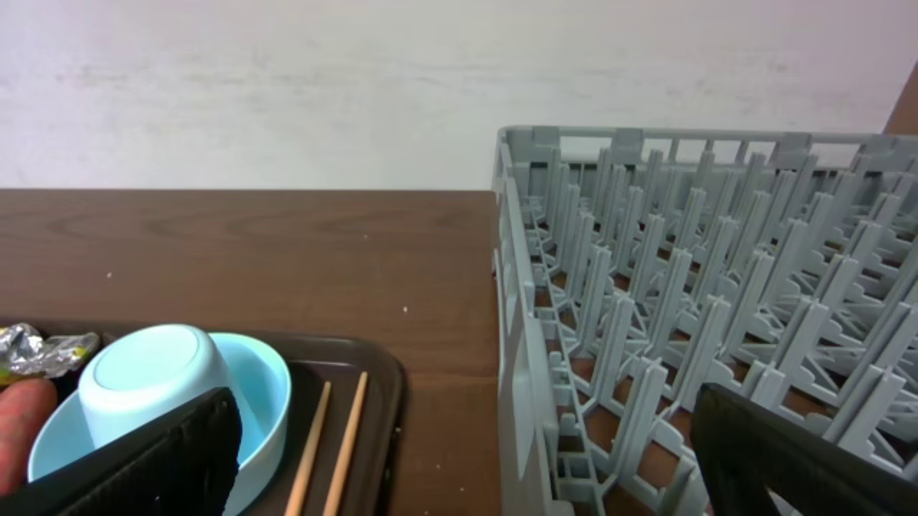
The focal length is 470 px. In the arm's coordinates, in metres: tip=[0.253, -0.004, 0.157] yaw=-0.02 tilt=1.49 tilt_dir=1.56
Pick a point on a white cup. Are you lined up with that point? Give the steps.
White cup: at (158, 367)
Going straight down, the gripper lands: below the image
Error right in the image ≈ -0.139 m
Error up in the image ≈ 0.094 m
Image right, in the arm's axes = (cos(yaw), sin(yaw)) = (cos(-0.02), sin(-0.02)) = (1.000, -0.020)
Image up, in the arm's axes = (-sin(yaw), cos(yaw)) = (0.020, 1.000)
Move = error right * image right + error up * image up = -0.139 * (1.000, -0.020) + 0.094 * (0.020, 1.000) = (-0.137, 0.097) m
New position = tip + move = (0.253, -0.004) + (-0.137, 0.097) = (0.116, 0.093) m
Distance to move = sqrt((-0.137)^2 + 0.097^2) = 0.168 m
Lined up (within 0.02 m)? 0.168 >= 0.02, so no
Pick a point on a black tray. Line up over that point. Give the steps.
Black tray: at (323, 359)
Going straight down, the gripper lands: below the image
Error right in the image ≈ -0.100 m
Error up in the image ≈ 0.194 m
Image right, in the arm's axes = (cos(yaw), sin(yaw)) = (cos(-0.02), sin(-0.02)) = (1.000, -0.020)
Image up, in the arm's axes = (-sin(yaw), cos(yaw)) = (0.020, 1.000)
Move = error right * image right + error up * image up = -0.100 * (1.000, -0.020) + 0.194 * (0.020, 1.000) = (-0.096, 0.196) m
New position = tip + move = (0.253, -0.004) + (-0.096, 0.196) = (0.157, 0.192) m
Distance to move = sqrt((-0.096)^2 + 0.196^2) = 0.218 m
Lined up before the move (within 0.02 m)? 0.218 >= 0.02, so no
